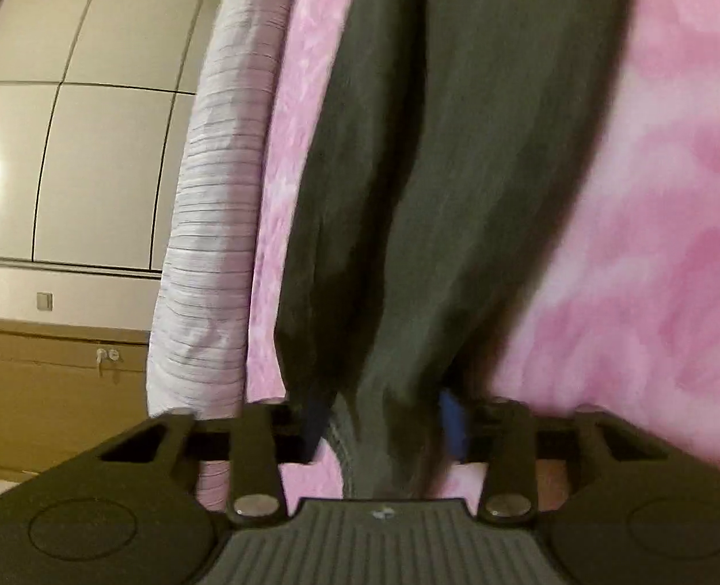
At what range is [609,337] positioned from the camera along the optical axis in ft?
0.33

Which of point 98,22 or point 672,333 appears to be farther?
point 98,22

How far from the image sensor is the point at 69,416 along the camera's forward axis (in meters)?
1.79

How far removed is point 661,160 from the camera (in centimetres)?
8.5

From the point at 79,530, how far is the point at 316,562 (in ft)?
0.12

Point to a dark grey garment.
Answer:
[448, 141]

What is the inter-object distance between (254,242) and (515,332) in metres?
0.52

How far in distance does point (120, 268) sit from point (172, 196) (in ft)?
1.41

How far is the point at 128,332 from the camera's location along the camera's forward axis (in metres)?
1.89

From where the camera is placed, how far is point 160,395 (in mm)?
662

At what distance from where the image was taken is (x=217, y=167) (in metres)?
0.57

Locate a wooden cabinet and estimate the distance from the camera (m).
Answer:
[27, 401], 1.684 m

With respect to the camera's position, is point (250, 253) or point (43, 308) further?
point (43, 308)

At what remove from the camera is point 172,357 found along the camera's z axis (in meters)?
0.63

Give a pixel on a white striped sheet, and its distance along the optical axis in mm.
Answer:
(217, 211), 578 mm

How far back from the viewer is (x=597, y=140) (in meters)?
0.10

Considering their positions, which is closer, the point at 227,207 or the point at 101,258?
the point at 227,207

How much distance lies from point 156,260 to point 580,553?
214.9 centimetres

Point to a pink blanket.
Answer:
(707, 171)

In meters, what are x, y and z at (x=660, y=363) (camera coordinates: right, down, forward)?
(0.071, 0.018, 0.084)

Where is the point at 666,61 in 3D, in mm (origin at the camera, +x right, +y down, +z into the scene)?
(79, -60, 79)
